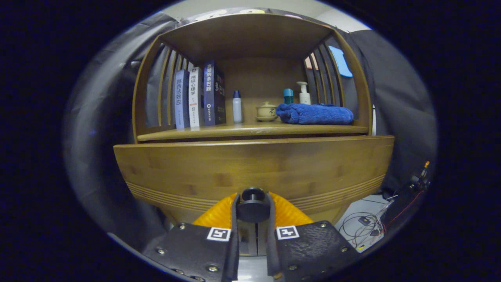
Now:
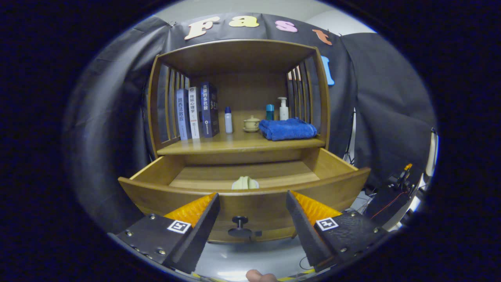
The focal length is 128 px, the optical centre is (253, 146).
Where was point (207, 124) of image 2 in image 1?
[209, 108]
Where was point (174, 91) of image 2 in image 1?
[172, 73]
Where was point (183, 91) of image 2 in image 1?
[184, 73]
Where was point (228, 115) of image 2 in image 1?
[237, 100]
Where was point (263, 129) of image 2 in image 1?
[284, 112]
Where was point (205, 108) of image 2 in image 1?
[208, 89]
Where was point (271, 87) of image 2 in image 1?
[287, 74]
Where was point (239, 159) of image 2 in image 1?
hidden
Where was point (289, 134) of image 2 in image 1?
[322, 114]
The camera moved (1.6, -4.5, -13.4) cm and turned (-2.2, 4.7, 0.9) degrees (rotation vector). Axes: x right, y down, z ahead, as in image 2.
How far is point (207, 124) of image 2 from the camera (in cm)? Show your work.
Match in image 1: (209, 108)
Lens distortion: too large to triangulate
Estimated depth ≈ 48.6 cm
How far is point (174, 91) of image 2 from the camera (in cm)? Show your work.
Match in image 1: (172, 73)
Lens distortion: too large to triangulate
Estimated depth ≈ 40.1 cm
